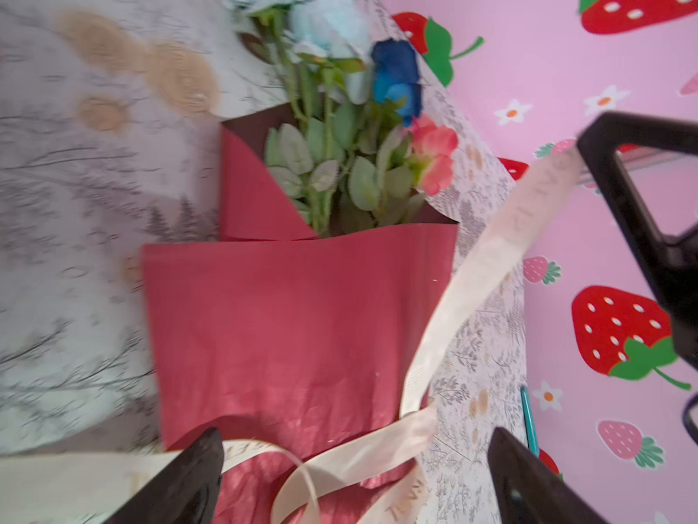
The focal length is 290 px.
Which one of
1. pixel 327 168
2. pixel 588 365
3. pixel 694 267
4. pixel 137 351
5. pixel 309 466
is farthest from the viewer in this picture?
pixel 588 365

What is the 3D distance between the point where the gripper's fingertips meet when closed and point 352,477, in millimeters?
147

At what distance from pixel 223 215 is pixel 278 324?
0.246ft

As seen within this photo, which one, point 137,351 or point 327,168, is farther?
point 327,168

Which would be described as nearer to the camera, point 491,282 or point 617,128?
point 617,128

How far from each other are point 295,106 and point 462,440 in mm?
446

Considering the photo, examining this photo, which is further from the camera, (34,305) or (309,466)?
(309,466)

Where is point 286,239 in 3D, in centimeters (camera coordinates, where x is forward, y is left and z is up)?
(21.5, 4.5, 1.5)

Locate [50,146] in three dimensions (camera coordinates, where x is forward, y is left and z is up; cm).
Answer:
(15.5, 14.9, 5.4)

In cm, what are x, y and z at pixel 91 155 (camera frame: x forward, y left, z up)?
(16.5, 13.9, 5.4)

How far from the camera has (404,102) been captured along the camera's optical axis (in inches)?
10.32

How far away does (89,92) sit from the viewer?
0.17 m

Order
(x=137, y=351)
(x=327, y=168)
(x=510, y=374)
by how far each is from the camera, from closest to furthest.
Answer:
1. (x=137, y=351)
2. (x=327, y=168)
3. (x=510, y=374)

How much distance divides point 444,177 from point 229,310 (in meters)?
0.28

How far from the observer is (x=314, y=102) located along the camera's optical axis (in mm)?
256

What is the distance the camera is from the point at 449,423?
0.39m

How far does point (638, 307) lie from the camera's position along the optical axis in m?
0.57

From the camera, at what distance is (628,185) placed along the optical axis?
4.81 inches

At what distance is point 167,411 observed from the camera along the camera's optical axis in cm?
14.5

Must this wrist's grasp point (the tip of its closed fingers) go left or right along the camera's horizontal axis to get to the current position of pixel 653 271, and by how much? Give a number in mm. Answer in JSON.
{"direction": "right", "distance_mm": 126}

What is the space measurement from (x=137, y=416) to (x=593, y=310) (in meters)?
0.80

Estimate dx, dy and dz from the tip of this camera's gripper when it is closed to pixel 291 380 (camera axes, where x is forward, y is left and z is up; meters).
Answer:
(0.116, 0.043, -0.024)

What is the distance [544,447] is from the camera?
630mm

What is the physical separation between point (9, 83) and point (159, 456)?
7.14 inches

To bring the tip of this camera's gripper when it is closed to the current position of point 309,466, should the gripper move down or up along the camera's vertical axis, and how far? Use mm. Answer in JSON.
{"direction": "down", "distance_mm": 76}

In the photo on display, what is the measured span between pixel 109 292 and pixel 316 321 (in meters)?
0.12

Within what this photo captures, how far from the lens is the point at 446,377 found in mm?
396
